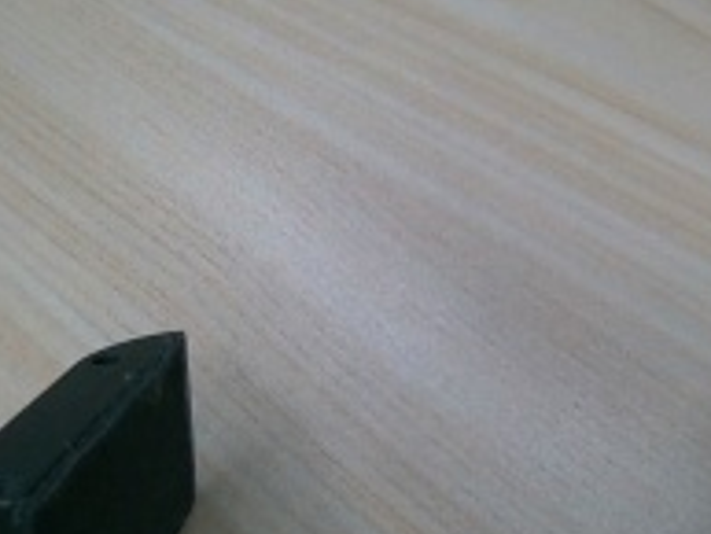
(1) Tell me how far it is between the tabletop located at (469,156) and the spot at pixel (145,27).
Solution: Around 0.065 meters
(2) Depth-wise, which is further back, the spot at pixel (145,27) or the tabletop located at (469,156)?
Solution: The spot at pixel (145,27)
(3) From where this photo was taken, how far away is the spot at pixel (90,399)?
Solution: Around 0.074 meters
(4) The spot at pixel (690,436) is how far from the spot at pixel (488,60)?
Solution: Around 0.074 meters
(5) Do you think the spot at pixel (690,436) or the spot at pixel (488,60) is closer to the camera?
Solution: The spot at pixel (690,436)
